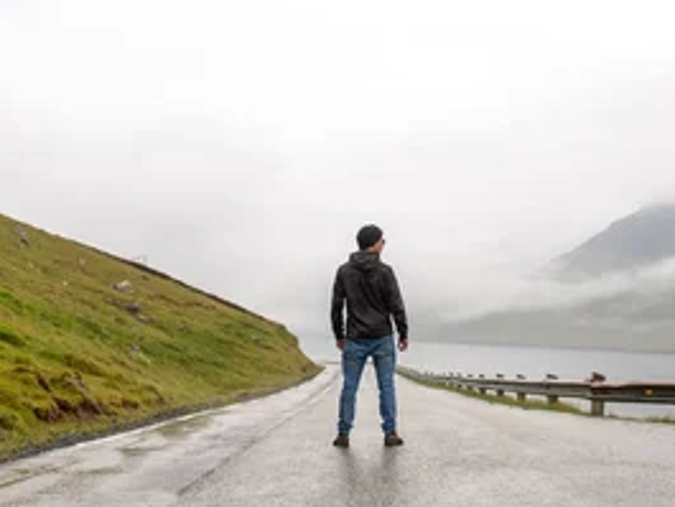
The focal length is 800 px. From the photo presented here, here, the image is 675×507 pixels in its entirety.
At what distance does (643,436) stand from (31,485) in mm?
7787

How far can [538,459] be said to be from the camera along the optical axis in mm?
7598

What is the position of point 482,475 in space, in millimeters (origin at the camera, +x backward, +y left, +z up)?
(-6525, -1224, -1874)

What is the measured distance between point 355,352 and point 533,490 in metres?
3.64

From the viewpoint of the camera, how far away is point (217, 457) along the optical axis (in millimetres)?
8376

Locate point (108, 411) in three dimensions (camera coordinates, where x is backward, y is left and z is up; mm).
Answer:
(-19049, 5513, -3847)

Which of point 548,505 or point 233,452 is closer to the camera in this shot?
point 548,505

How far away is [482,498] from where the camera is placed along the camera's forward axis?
5418 millimetres

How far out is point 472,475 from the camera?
653 centimetres

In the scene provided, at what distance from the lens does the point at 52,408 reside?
1609 centimetres

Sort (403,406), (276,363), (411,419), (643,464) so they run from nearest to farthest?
(643,464), (411,419), (403,406), (276,363)

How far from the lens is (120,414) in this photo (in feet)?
64.1

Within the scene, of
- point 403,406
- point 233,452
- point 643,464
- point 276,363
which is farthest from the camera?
point 276,363

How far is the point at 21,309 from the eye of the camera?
102ft

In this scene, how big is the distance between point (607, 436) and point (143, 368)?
2827 cm

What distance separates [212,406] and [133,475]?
16346mm

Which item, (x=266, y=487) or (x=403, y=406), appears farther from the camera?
(x=403, y=406)

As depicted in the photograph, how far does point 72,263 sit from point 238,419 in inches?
2190

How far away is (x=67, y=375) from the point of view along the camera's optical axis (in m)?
19.1

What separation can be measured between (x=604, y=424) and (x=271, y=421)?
5.96 m

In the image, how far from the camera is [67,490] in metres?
6.31

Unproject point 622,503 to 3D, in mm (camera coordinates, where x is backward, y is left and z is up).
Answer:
(-5187, -1926, -1689)

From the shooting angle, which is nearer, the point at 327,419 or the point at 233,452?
the point at 233,452
